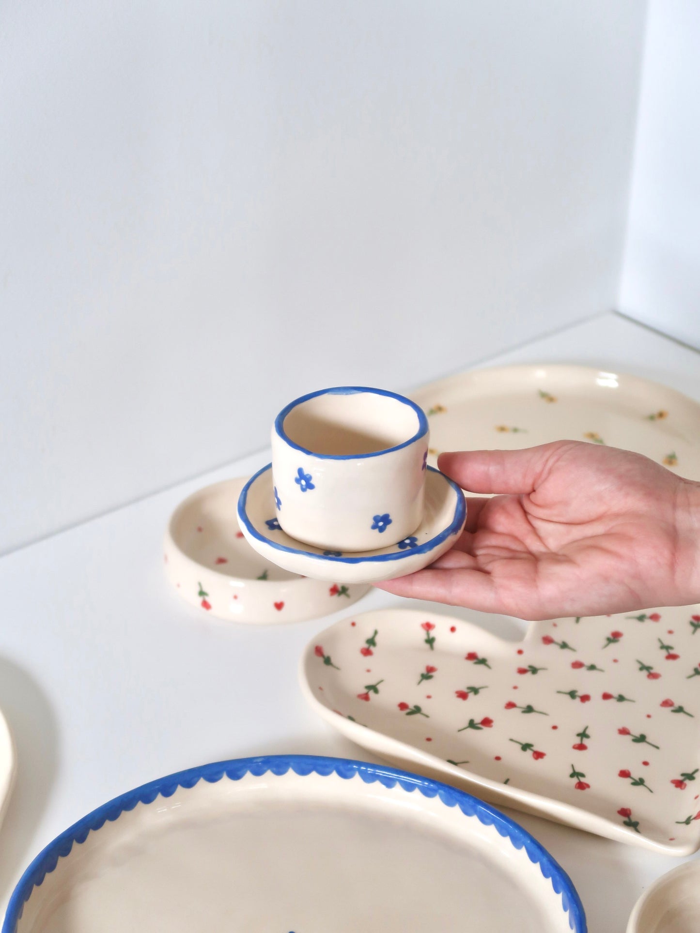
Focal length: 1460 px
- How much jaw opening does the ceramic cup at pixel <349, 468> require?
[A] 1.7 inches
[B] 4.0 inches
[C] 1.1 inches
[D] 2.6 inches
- [D]
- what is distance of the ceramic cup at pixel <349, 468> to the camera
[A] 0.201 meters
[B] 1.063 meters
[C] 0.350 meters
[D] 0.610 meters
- [D]
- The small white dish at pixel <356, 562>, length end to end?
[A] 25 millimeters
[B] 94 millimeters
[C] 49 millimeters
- [B]
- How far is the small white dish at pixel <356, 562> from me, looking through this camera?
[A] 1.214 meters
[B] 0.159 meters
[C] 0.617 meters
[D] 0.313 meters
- [C]
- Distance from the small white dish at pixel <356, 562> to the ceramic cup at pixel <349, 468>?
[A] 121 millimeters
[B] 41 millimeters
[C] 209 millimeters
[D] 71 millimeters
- [B]
